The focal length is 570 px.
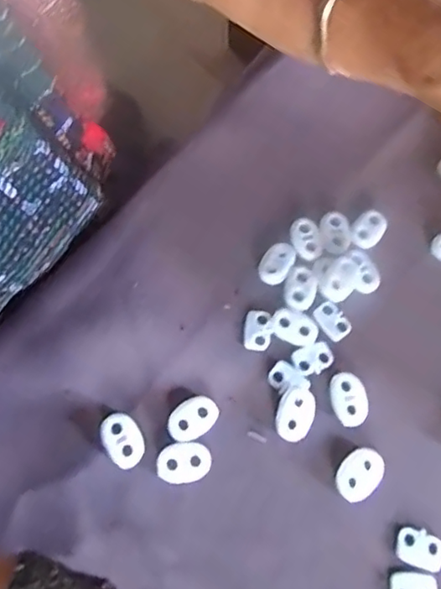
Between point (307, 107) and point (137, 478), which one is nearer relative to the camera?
point (137, 478)

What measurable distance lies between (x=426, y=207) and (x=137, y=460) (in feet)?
0.64

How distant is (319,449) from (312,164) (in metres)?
0.15

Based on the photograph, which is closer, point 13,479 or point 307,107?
point 13,479

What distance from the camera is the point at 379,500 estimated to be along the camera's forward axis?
0.884 ft

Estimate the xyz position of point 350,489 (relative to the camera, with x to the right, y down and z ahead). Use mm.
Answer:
(55, 80, 266)

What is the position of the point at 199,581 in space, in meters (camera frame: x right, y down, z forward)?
(-0.010, 0.113, 0.255)

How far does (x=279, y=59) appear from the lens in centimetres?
31.5

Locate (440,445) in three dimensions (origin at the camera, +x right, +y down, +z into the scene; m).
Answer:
(0.098, 0.064, 0.276)

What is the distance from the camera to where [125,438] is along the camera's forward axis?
0.26 meters

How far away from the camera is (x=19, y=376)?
10.68 inches

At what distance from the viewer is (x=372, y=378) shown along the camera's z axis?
28.1cm

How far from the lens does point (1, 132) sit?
217 millimetres

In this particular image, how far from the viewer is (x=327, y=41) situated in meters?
0.23

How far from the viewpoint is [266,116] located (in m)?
0.31

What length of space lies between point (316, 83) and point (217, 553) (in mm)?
242

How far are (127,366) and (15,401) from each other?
5.4 centimetres

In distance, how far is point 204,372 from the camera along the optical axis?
275 millimetres

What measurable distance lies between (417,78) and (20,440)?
8.85 inches

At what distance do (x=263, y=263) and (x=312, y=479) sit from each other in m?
0.10
